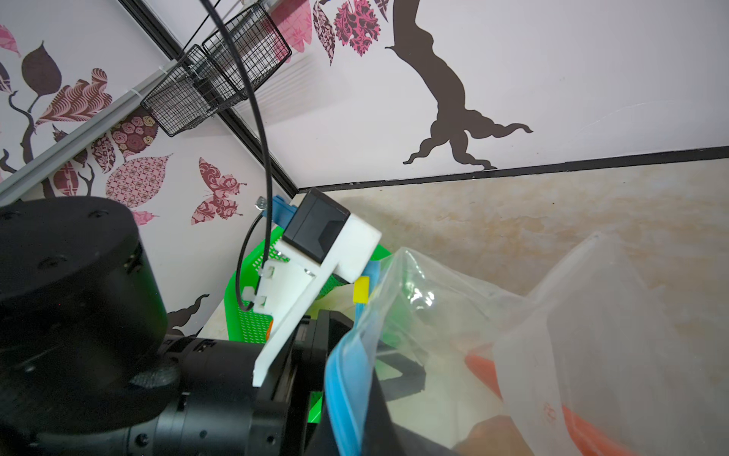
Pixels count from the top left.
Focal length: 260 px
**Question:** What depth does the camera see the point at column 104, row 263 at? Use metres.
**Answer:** 0.090

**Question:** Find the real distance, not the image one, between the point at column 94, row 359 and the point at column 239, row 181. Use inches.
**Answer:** 29.7

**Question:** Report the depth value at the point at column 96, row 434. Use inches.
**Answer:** 4.2

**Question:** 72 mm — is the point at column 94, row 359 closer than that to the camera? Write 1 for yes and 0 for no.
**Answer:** 0

